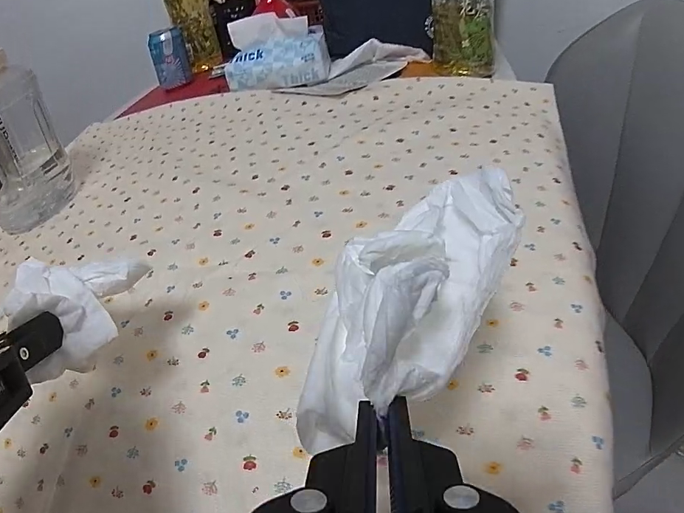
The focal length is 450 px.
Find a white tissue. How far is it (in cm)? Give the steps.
Location: (414, 289)
Opposite edges: (335, 276), (469, 342)
Size in pixels = √((469 - 335)² + (342 - 276)²) = 149 px
Physical size ≈ 4.8 cm
Distance from the camera = focal length · physical size / size in pixels = 450 · 4.8 / 149 = 14.5 cm
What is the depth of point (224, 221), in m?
0.349
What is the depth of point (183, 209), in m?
0.374
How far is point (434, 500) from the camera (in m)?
0.081
